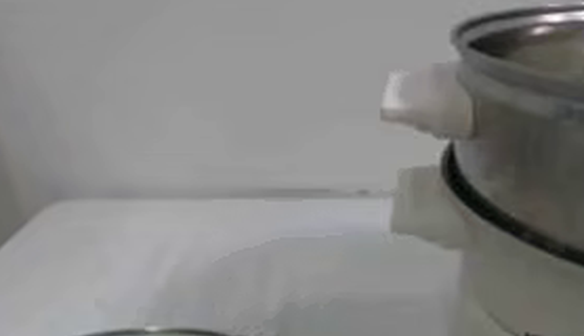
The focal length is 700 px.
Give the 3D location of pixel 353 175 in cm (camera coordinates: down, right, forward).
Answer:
(0.8, 6.8, 74.2)

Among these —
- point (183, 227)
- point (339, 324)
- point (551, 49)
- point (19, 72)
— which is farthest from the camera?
point (19, 72)

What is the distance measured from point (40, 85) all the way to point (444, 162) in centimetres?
52.4

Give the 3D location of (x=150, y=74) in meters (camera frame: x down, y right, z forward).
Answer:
(-0.096, -0.145, 0.738)

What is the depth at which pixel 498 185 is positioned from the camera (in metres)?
0.306

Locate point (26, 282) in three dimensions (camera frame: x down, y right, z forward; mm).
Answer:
(98, -225, 607)

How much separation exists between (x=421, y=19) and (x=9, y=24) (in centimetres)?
42.2

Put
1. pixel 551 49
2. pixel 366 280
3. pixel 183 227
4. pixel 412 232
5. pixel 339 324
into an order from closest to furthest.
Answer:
pixel 412 232
pixel 551 49
pixel 339 324
pixel 366 280
pixel 183 227

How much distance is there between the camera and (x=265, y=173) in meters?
0.755

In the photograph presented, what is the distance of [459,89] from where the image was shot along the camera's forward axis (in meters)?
0.329

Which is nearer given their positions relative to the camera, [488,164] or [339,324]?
[488,164]

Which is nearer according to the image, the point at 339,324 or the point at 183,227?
the point at 339,324

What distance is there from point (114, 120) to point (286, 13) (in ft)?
0.720

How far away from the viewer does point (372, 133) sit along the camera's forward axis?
724 mm

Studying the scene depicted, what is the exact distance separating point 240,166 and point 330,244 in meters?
0.166

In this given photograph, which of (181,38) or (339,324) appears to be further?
(181,38)

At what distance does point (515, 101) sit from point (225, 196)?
51.3 centimetres

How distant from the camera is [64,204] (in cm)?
77.1

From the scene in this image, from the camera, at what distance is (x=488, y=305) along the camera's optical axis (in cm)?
33.0

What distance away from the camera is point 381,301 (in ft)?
1.745

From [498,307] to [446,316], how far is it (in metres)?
0.190

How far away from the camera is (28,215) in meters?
0.809

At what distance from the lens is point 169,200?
0.764 metres
